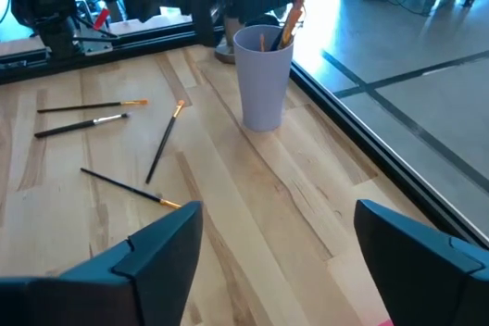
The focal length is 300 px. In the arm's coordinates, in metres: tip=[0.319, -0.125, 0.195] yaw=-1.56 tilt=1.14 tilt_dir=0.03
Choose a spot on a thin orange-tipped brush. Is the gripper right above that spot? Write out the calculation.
Thin orange-tipped brush: at (286, 22)
Going straight down, the gripper lands: below the image
Offset right in the image ≈ 0.019 m
Offset up in the image ≈ 0.293 m
Image right, in the arm's axes = (cos(yaw), sin(yaw)) = (cos(-1.56), sin(-1.56)) = (0.011, -1.000)
Image up, in the arm's axes = (-sin(yaw), cos(yaw)) = (1.000, 0.011)
Move = offset right · image right + offset up · image up = 0.019 · (0.011, -1.000) + 0.293 · (1.000, 0.011) = (0.293, -0.016) m
Goal = tip + move = (0.319, -0.125) + (0.293, -0.016) = (0.612, -0.141) m
Length of the move = √(0.293² + (-0.016)²) = 0.293 m
Lined up (within 0.02 m)? 0.293 ≥ 0.02, so no
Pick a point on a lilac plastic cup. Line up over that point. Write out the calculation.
Lilac plastic cup: at (263, 78)
Going straight down, the gripper lands: below the image
Offset right in the image ≈ -0.009 m
Offset up in the image ≈ 0.277 m
Image right, in the arm's axes = (cos(yaw), sin(yaw)) = (cos(-1.56), sin(-1.56)) = (0.011, -1.000)
Image up, in the arm's axes = (-sin(yaw), cos(yaw)) = (1.000, 0.011)
Move = offset right · image right + offset up · image up = -0.009 · (0.011, -1.000) + 0.277 · (1.000, 0.011) = (0.277, 0.012) m
Goal = tip + move = (0.319, -0.125) + (0.277, 0.012) = (0.596, -0.113) m
Length of the move = √(0.277² + 0.012²) = 0.277 m
Lined up to begin with (within 0.02 m)? 0.277 ≥ 0.02, so no
